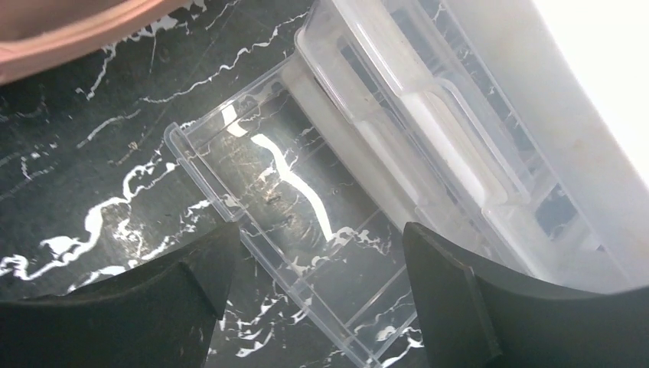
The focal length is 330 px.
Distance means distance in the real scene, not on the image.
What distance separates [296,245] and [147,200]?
0.130 meters

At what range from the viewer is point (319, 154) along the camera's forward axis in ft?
1.023

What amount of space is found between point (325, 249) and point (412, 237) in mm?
183

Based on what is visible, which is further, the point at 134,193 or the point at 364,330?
the point at 364,330

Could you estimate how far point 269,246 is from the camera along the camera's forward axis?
29.4cm

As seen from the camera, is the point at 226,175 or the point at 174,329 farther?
the point at 226,175

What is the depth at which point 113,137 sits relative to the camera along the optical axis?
0.858 feet

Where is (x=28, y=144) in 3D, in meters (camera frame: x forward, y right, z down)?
(0.245, -0.221, -0.032)

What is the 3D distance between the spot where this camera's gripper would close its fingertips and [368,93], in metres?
0.129

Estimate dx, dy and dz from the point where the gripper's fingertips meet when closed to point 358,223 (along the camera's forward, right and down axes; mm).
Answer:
(171, 34, 16)

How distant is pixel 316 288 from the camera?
0.305 metres

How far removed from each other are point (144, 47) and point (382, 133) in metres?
0.207

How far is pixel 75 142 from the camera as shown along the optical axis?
0.254 m

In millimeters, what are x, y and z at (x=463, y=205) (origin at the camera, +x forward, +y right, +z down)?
(209, 87, 12)

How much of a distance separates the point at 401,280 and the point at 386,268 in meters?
0.021

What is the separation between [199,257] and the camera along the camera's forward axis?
0.103 meters

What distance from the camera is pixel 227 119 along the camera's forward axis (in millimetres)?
288

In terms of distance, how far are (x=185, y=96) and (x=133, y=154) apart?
0.063 metres

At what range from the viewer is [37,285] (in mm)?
243

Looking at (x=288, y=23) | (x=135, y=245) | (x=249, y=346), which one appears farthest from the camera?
(x=288, y=23)

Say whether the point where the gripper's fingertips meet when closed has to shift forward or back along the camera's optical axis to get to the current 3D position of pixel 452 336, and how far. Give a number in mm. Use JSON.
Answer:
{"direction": "back", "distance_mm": 56}

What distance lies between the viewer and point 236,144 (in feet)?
0.949

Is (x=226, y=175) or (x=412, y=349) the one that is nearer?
(x=226, y=175)

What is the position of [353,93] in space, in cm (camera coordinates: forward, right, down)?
(24.2, 2.1, -6.9)

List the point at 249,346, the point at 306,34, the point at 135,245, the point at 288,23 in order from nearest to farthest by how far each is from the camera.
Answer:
the point at 306,34, the point at 135,245, the point at 249,346, the point at 288,23

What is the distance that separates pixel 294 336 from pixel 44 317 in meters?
0.276

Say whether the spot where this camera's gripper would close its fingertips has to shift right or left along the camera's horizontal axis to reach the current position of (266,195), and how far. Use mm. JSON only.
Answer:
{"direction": "left", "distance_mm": 50}
